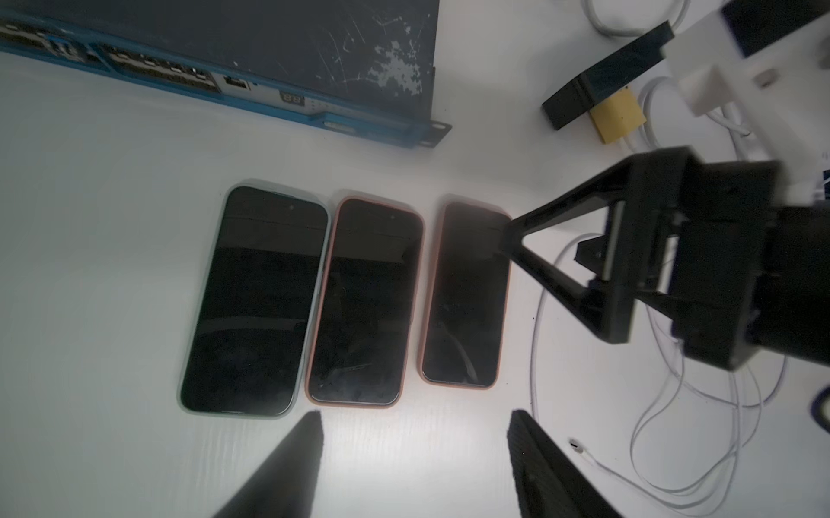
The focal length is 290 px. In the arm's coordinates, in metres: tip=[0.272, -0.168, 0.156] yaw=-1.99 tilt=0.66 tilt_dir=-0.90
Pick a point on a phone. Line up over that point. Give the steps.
Phone: pixel (243, 367)
Spot straight below the gripper: (354, 345)
Offset right in the image ~ -0.075 m
Offset up in the image ~ -0.009 m
Image right, in the arm's axes = (cos(yaw), sin(yaw)) = (cos(-1.99), sin(-1.99)) = (-0.407, -0.913)
Image up, in the arm's axes = (-sin(yaw), cos(yaw)) = (0.913, -0.407)
Move = offset right * image right + offset up * image up = -0.075 * (-0.407, -0.913) + (-0.009) * (0.913, -0.407) = (0.022, 0.072) m
New position = tip + move = (0.272, -0.168) + (0.022, 0.072) = (0.294, -0.096) m
Length of the move = sqrt(0.022**2 + 0.072**2) = 0.075 m
Lined up already (within 0.02 m)? 0.075 >= 0.02, so no
